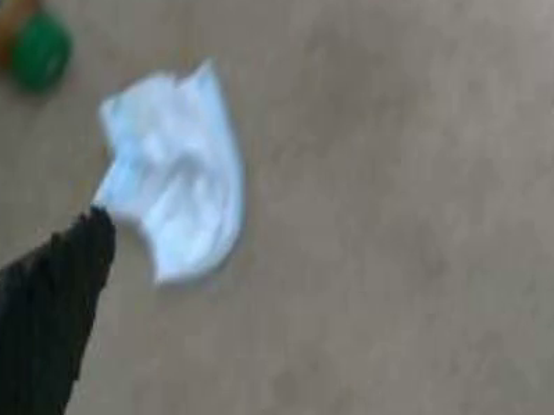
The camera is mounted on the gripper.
[request] What's the straight distance from the surface at (29, 14) over to the surface at (208, 175)? Report lengths in inches. Round it. Digits only.
[reply] 6
[request] Taking 30 inches as the threshold, is the surface at (29, 14) beyond it from the camera? (yes/no)
[reply] no
[request] Work out how far the surface at (547, 199) is from the surface at (464, 213). Report lengths in inches. Round it. Digits only.
[reply] 3
